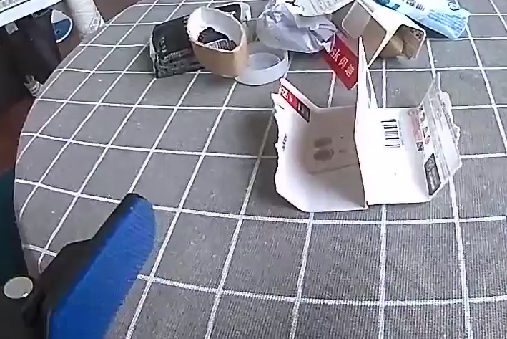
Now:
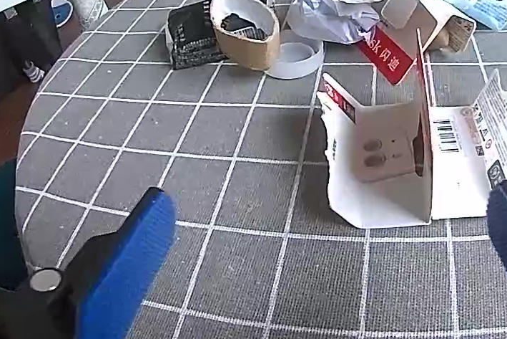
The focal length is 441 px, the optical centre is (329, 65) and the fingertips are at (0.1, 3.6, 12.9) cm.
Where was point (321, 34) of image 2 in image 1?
[285, 45]
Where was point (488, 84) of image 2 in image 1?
[431, 87]
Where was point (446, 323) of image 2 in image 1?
[373, 294]
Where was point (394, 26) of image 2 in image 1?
[351, 36]
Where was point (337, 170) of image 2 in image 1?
[286, 162]
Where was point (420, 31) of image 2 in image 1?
[366, 40]
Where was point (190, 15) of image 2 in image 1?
[172, 29]
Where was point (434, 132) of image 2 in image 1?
[379, 130]
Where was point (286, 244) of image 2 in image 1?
[240, 224]
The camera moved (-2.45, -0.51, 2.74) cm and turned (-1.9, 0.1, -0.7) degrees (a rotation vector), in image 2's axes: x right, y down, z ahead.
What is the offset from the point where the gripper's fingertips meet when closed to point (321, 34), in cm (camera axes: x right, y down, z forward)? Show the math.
Match in image 1: (285, 45)
Lens distortion: small
Corrected for the turn = (285, 45) rotated by (1.9, -0.1, 0.7) degrees = (284, 30)
Disparity in x = 284 - 321 = -37 px
Pixels from centre = 284 - 329 = -45 px
Depth = (focal length * move right - pixels from centre * move ahead) / disparity = (441 * (-2.45) - (-45) * 2.74) / (-37) = (-1080.45 - (-123.3)) / (-37) = -957.15 / (-37) = 25.9 cm
Right of the camera = (x - centre x) * depth / focal length = (321 - 329) * 25.9 / 441 = -0.5 cm
Down from the camera = (y - centre y) * depth / focal length = (34 - 65) * 25.9 / 441 = -1.8 cm
Offset = (right, down, depth) - fingertips = (-0.5, -1.8, 25.9) - (0.1, 3.6, 12.9) = (-0.6, -5.4, 13.0) cm
Between the fingers? no
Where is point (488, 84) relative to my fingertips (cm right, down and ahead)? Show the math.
Match in image 1: (431, 87)
Lens distortion: too large to triangulate
Estimated depth: about 22.2 cm
Right of the camera: about 8.4 cm
Down from the camera: about 1.0 cm
Offset = (right, down, depth) - fingertips = (8.4, 1.0, 22.2) - (0.1, 3.6, 12.9) = (8.3, -2.6, 9.3) cm
Between the fingers? no
